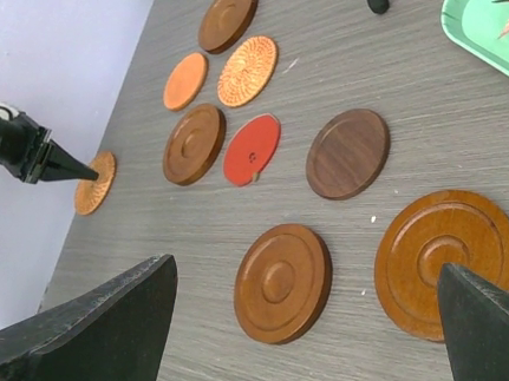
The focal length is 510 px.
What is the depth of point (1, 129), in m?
0.650
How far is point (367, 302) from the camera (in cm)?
40.0
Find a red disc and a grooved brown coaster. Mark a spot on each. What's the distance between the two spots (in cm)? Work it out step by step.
Red disc: at (252, 149), depth ≈ 56.4 cm
Grooved brown coaster: at (348, 150), depth ≈ 46.2 cm
Gap across the image ≈ 10.1 cm
Depth gap = 56.4 − 46.2 = 10.2 cm
Distance = √(gap across the image² + depth gap²) = √(10.1² + 10.2²) = 14.4 cm
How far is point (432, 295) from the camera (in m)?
0.358
